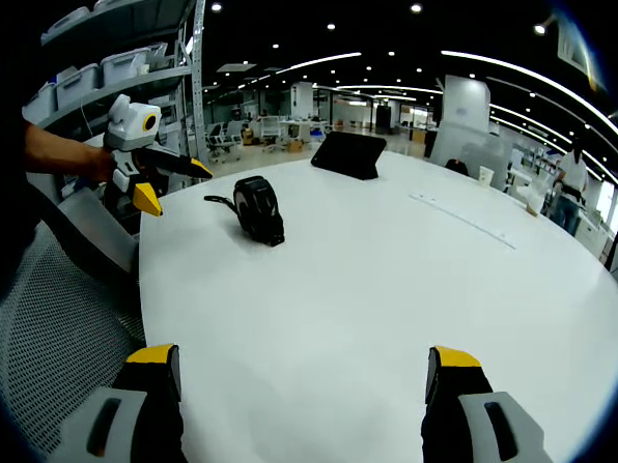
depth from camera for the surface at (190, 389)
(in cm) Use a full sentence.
The z-distance from the camera to the surface at (190, 389) is 12.6 cm.
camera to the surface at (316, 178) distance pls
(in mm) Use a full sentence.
Looking through the camera, the surface at (316, 178) is about 580 mm away.
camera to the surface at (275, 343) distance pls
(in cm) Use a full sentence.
Relative to the camera, the surface at (275, 343) sits at a depth of 17.7 cm.
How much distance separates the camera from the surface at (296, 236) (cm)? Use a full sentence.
The estimated depth of the surface at (296, 236) from the camera is 33.0 cm.
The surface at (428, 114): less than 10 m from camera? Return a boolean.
true
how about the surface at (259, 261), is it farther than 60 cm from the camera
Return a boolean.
false
